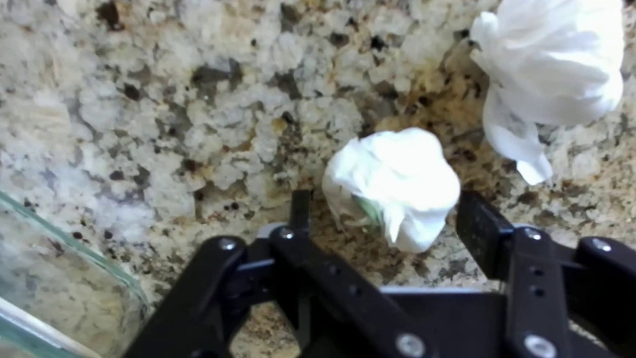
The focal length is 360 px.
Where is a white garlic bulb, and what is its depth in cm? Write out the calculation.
Position in the image: (397, 184)
Edge pixels: (328, 161), (455, 204)
Size in pixels = sqrt((455 - 328)^2 + (204 - 161)^2) = 134 px
Physical size: about 5.0 cm
Depth = focal length * physical size / size in pixels = 360 * 5.0 / 134 = 13.4 cm
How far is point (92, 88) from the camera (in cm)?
14.8
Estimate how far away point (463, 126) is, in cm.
15.8
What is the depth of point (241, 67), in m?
0.15
